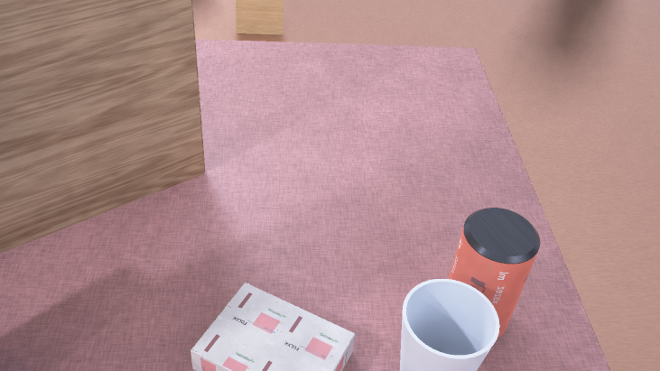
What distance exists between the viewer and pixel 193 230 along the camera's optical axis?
0.71 meters

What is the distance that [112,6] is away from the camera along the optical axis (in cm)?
58.7

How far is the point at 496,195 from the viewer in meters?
0.79

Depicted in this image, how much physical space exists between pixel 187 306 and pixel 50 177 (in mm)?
189

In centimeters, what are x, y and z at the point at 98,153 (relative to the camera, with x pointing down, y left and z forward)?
(-3.3, 23.7, 67.2)

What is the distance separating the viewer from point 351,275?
68.2cm

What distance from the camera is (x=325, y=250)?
705 millimetres

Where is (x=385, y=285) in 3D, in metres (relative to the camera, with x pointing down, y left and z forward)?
(0.102, -0.057, 0.676)

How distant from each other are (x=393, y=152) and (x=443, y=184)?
3.18 inches

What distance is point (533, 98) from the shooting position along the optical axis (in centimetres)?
214.2

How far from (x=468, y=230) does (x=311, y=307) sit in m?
0.18

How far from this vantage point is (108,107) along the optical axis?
64.7 centimetres

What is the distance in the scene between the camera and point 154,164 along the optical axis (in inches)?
28.62

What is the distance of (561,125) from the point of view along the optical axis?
204.4cm

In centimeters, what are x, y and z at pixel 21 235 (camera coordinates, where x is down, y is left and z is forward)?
(5.1, 31.7, 67.4)
